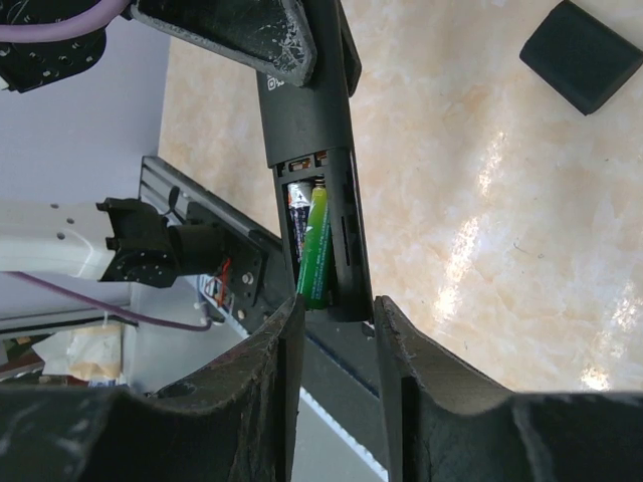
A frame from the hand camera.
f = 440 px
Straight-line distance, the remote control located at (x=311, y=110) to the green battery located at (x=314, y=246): 1.8 inches.
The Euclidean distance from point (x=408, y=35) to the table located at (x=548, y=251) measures 7.8 inches.
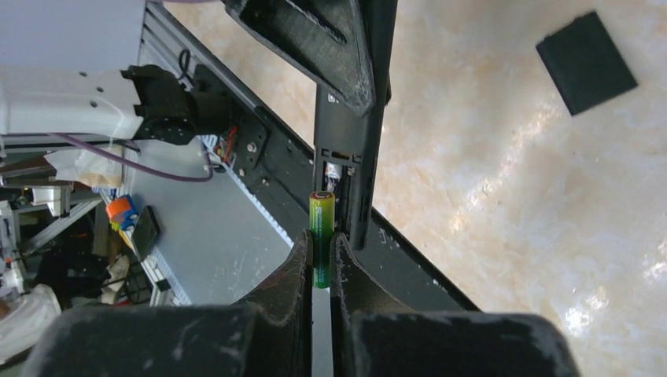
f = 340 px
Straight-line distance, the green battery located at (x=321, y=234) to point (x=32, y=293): 118.8 inches.
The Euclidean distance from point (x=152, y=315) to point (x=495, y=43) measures 12.4 inches.
